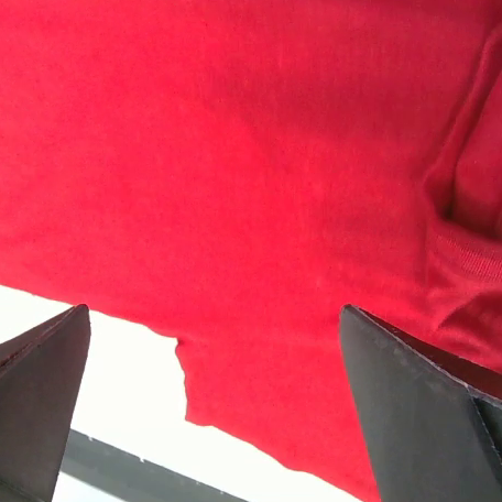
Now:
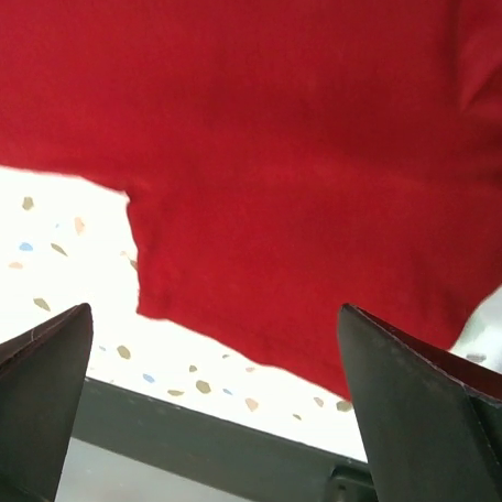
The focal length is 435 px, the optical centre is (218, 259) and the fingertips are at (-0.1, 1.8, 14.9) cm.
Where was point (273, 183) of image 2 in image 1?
[292, 343]
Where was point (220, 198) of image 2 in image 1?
[251, 348]
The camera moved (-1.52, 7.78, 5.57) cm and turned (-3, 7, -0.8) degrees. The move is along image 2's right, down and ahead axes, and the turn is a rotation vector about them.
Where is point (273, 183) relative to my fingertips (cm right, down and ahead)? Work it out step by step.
In image 1: (292, 343)
Lens distortion: small
Corrected for the turn = (292, 343) rotated by (3, -7, 0.8) degrees = (237, 319)
Parallax in y = 319 − 183 = 136 px
Pixels from centre = 319 − 259 = 60 px
Depth = (focal length × move down − pixels from centre × move ahead) / parallax = (435 × 7.78 − 60 × 5.57) / 136 = (3384.3 − 334.2) / 136 = 3050.1 / 136 = 22.4 cm
Right of the camera = (x − centre x) × depth / focal length = (273 − 218) × 22.4 / 435 = 2.8 cm
Down from the camera = (y − centre y) × depth / focal length = (183 − 259) × 22.4 / 435 = -3.9 cm
From the fingertips = (right, down, depth) − fingertips = (2.8, -3.9, 22.4) − (-0.1, 1.8, 14.9) = (2.9, -5.7, 7.5) cm
Would the fingertips close on that exact spot? no
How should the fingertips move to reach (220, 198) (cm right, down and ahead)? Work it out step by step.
In image 1: (251, 348)
Lens distortion: small
Corrected for the turn = (251, 348) rotated by (3, -7, 0.8) degrees = (197, 324)
Parallax in y = 324 − 198 = 126 px
Pixels from centre = 324 − 259 = 65 px
Depth = (focal length × move down − pixels from centre × move ahead) / parallax = (435 × 7.78 − 65 × 5.57) / 126 = (3384.3 − 362.05) / 126 = 3022.25 / 126 = 24.0 cm
Right of the camera = (x − centre x) × depth / focal length = (220 − 218) × 24.0 / 435 = 0.1 cm
Down from the camera = (y − centre y) × depth / focal length = (198 − 259) × 24.0 / 435 = -3.4 cm
From the fingertips = (right, down, depth) − fingertips = (0.1, -3.4, 24.0) − (-0.1, 1.8, 14.9) = (0.2, -5.2, 9.1) cm
Would the fingertips close on that exact spot? no
